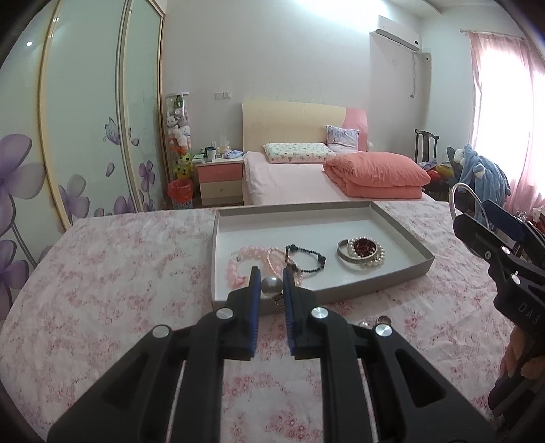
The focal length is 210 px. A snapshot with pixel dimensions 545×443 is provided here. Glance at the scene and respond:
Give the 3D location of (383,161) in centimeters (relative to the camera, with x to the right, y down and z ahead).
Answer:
(76.1, -41.3, 123.7)

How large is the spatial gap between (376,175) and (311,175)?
21.55 inches

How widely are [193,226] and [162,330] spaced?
34.6 centimetres

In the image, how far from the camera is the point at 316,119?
2081mm

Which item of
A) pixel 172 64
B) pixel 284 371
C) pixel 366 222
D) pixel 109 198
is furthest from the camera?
pixel 172 64

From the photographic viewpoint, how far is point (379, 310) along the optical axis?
0.729ft

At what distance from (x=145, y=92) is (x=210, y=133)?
86.6 cm

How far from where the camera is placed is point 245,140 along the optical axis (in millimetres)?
2077

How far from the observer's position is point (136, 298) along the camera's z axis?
0.740 feet

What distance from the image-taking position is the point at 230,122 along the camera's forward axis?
202.2 cm

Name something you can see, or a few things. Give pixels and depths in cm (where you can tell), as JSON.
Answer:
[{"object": "flowered cloth", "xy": [112, 273], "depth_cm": 25.8}, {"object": "pearl bracelet", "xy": [364, 256]}, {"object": "shallow grey tray", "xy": [402, 235], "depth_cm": 33.0}, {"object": "black bead bracelet", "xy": [307, 259]}, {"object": "pearl earring", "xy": [271, 285], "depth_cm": 11.7}]

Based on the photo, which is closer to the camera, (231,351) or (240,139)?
(231,351)

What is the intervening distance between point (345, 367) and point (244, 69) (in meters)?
2.390

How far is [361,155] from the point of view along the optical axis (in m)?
1.337

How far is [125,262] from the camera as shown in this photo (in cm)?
28.3

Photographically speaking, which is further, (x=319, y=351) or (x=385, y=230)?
(x=385, y=230)

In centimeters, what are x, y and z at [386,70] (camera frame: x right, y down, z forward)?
(149.8, -198.8, 189.3)

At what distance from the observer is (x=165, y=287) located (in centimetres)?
24.9
